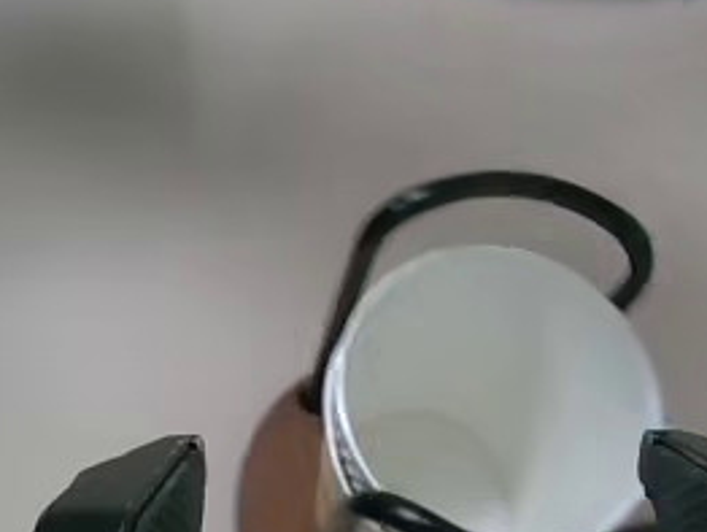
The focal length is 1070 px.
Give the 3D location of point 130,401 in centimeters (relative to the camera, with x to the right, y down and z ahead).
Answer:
(-7.0, 4.3, 32.9)

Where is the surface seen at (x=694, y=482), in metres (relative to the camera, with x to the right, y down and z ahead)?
(0.029, 0.019, 0.091)

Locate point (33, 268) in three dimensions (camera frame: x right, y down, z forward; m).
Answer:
(-0.104, 0.001, 0.345)

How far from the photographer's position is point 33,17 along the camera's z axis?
0.392 meters

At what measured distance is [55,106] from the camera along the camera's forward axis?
37.6 centimetres

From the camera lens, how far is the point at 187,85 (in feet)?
1.271

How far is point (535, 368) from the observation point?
24.9 centimetres

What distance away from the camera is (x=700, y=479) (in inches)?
3.53

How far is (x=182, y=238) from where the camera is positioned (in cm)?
35.9

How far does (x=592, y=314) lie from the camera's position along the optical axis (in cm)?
23.3

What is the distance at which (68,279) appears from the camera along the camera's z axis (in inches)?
13.61

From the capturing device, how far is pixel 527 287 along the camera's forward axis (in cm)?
23.5
